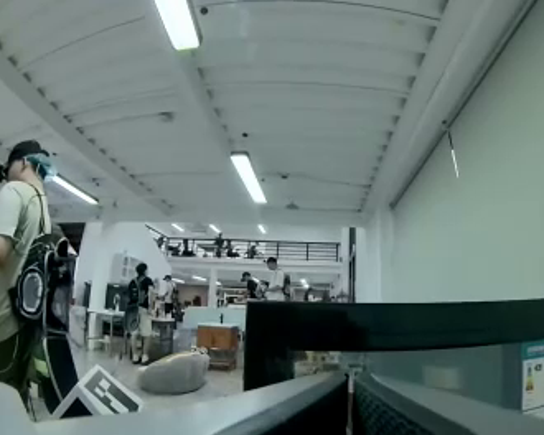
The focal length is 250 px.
Please report the distance between the lens and the surface at x=297, y=126. [m] Reply in plain English.
Answer:
Relative to the camera, the surface at x=297, y=126 sits at a depth of 2.55 m.
camera to the surface at x=426, y=299 distance pls
[m] Reply in plain English.
Answer:
From where the picture was taken, the surface at x=426, y=299 is about 1.87 m away.
Checking: how far is the surface at x=243, y=104 from my camera right now (m)? Reply in plain English.
Answer:
The surface at x=243, y=104 lies at roughly 2.37 m from the camera.
What is the depth value of the surface at x=376, y=251 (m)? Reply in plain English.
Answer:
The camera sees the surface at x=376, y=251 at a depth of 3.06 m.
